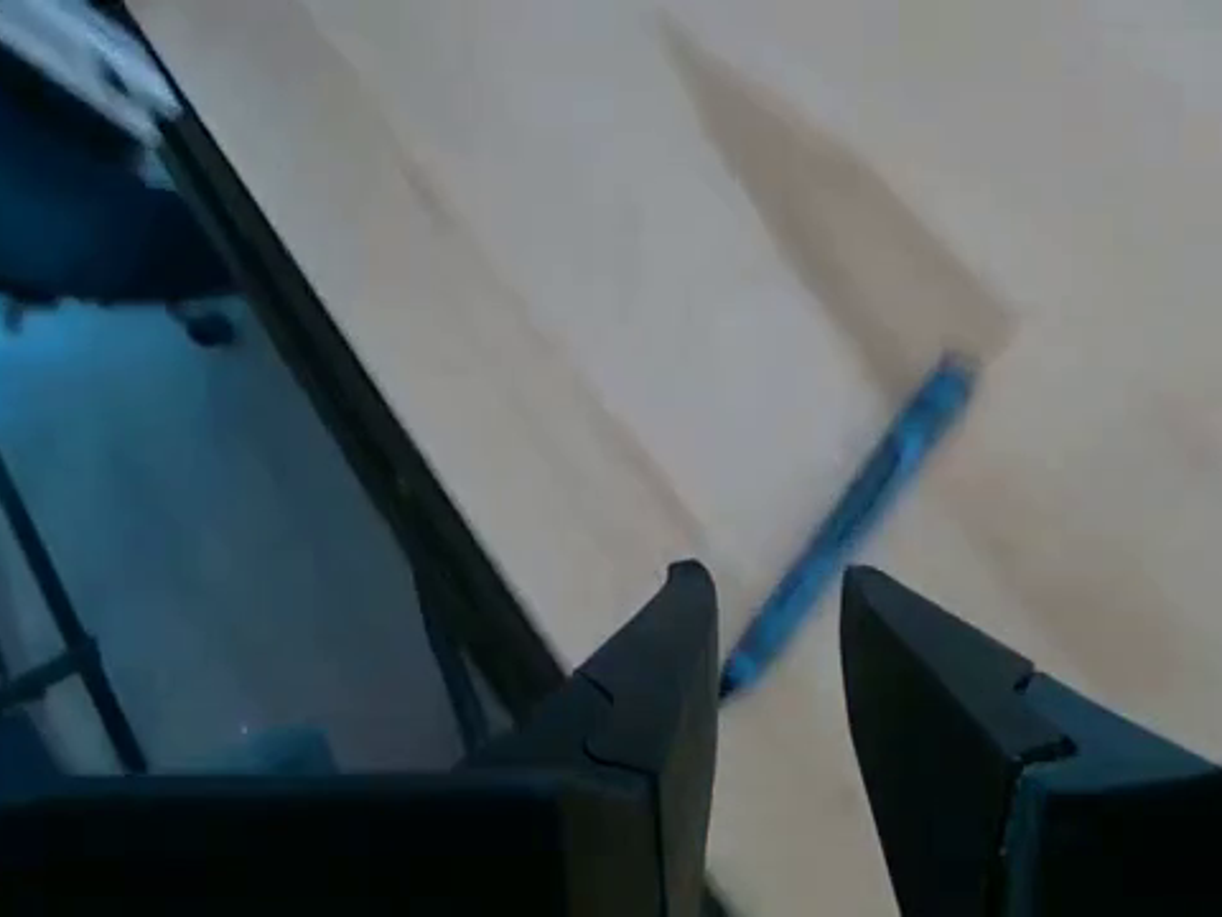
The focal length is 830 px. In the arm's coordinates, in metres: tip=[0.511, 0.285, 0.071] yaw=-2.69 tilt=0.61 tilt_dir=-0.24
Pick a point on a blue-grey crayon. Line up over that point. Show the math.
Blue-grey crayon: pixel (861, 518)
Spot straight below the gripper: (919, 554)
Error right in the picture ≈ -0.010 m
Error up in the picture ≈ 0.007 m
Picture right, in the arm's axes = (cos(yaw), sin(yaw)) = (cos(-2.69), sin(-2.69)) = (-0.900, -0.436)
Picture up, in the arm's axes = (-sin(yaw), cos(yaw)) = (0.436, -0.900)
Move = error right * picture right + error up * picture up = -0.010 * (-0.900, -0.436) + 0.007 * (0.436, -0.900) = (0.012, -0.002) m
Goal = tip + move = (0.511, 0.285) + (0.012, -0.002) = (0.523, 0.283) m
Distance to move = sqrt(0.012^2 + (-0.002)^2) = 0.012 m
Lined up already (within 0.02 m)? 0.012 < 0.02, so yes
